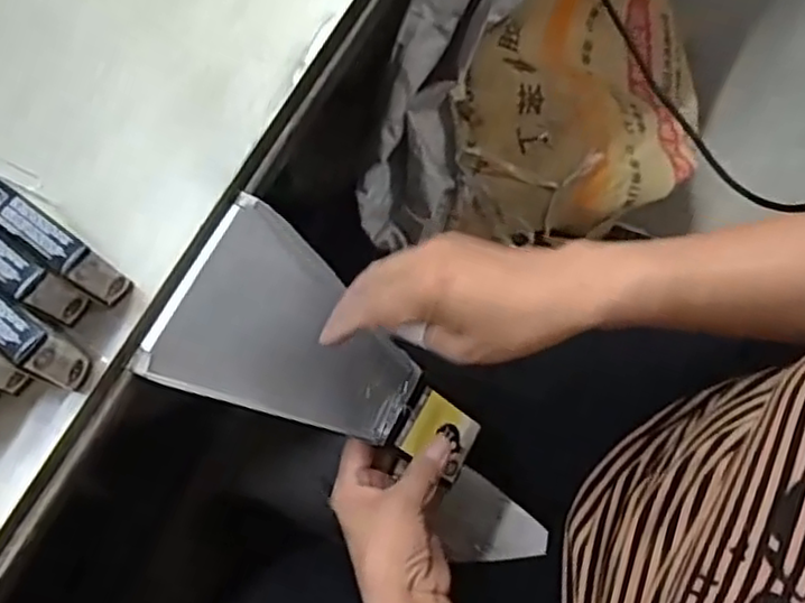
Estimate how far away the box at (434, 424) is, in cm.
50.9
